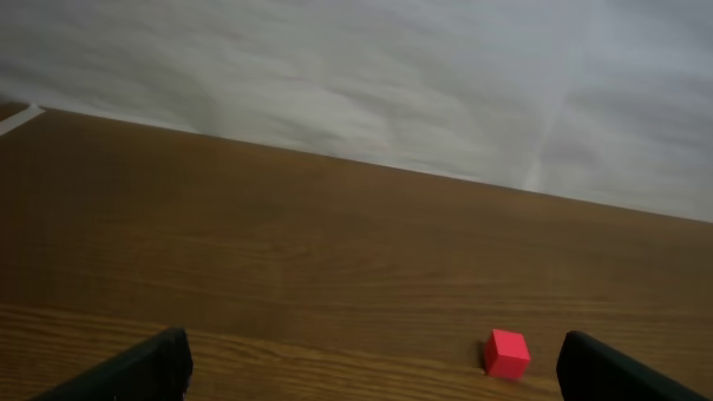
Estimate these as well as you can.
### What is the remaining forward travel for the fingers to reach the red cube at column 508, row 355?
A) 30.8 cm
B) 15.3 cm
B

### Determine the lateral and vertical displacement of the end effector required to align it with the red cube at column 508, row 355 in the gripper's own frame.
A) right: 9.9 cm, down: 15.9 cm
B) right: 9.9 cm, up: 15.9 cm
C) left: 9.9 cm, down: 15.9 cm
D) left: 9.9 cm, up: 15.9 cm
A

